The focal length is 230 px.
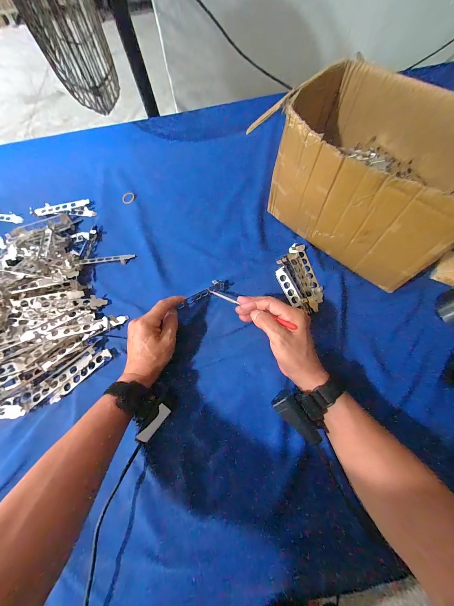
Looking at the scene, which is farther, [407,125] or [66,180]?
[66,180]

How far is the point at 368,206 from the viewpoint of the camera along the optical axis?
12.51 inches

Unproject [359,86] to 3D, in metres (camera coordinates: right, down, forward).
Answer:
(0.220, -0.360, 0.386)

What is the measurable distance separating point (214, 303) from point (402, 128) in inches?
16.85

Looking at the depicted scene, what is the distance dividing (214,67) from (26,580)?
121.3cm

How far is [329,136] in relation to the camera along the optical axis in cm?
45.8

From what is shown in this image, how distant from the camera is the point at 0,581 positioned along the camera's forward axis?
0.547 feet

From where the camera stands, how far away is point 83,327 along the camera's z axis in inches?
16.26

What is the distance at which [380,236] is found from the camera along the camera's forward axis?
344 millimetres

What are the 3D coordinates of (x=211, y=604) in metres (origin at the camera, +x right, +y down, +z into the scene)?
(-0.019, 0.357, 0.274)

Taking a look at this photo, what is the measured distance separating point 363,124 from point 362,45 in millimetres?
648

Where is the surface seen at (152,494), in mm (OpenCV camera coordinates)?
(-105, 268, 325)

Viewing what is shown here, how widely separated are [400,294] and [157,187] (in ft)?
1.860

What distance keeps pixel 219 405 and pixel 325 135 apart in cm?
54.6

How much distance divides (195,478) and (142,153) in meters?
0.740

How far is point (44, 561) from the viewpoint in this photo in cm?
18.9

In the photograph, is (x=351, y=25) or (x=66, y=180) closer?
(x=66, y=180)

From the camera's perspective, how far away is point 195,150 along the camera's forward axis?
0.633m

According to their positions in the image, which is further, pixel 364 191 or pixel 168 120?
pixel 168 120

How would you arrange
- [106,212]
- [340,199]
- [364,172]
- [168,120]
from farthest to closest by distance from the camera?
1. [168,120]
2. [106,212]
3. [340,199]
4. [364,172]

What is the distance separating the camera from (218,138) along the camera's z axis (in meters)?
0.639

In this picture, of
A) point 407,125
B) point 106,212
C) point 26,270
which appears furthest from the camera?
point 106,212

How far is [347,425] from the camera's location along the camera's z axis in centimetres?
29.6
